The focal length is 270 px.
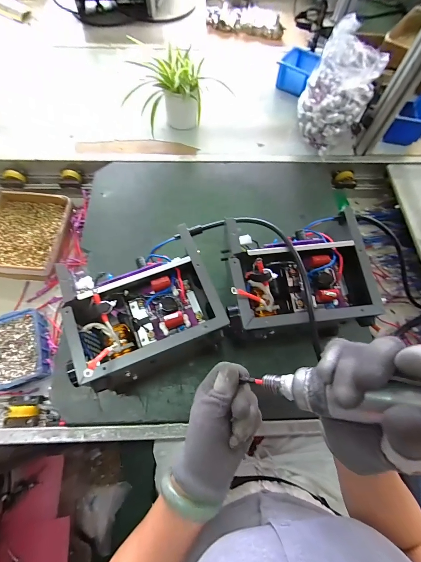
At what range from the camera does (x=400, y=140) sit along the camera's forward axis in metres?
0.77

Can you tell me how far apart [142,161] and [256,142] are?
31.6cm

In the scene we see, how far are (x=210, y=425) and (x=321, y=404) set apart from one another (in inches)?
4.82

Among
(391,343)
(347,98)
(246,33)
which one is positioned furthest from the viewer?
(246,33)

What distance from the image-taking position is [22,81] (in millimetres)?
806

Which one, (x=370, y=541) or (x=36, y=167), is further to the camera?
(x=36, y=167)

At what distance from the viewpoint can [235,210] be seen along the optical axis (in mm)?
627

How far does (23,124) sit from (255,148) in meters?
0.64

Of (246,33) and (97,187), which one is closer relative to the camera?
(97,187)

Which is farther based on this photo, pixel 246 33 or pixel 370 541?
pixel 246 33

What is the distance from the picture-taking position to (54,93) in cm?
78.4

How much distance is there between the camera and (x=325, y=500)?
0.46 meters

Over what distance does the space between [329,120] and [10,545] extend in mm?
1300

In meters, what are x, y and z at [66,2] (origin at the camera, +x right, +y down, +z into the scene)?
(-0.494, -0.955, 0.923)

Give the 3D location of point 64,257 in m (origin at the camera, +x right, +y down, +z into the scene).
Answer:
(-0.359, -0.058, 0.665)

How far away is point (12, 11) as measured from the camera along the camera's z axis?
1100 mm

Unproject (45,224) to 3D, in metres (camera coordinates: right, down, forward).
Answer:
(-0.411, -0.140, 0.671)

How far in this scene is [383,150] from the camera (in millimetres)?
827

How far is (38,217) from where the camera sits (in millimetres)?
687

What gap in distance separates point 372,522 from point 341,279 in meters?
0.30

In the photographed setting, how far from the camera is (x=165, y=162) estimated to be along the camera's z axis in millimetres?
694

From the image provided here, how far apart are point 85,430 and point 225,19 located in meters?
1.48

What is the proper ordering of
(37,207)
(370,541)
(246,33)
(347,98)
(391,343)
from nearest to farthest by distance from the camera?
(391,343) → (370,541) → (347,98) → (37,207) → (246,33)
